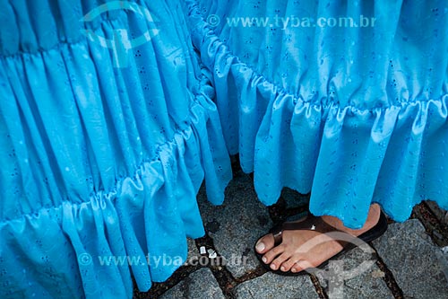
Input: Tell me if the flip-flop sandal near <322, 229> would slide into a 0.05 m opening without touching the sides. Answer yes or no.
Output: No.
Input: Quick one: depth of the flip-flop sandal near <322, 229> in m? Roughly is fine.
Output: 1.4 m.
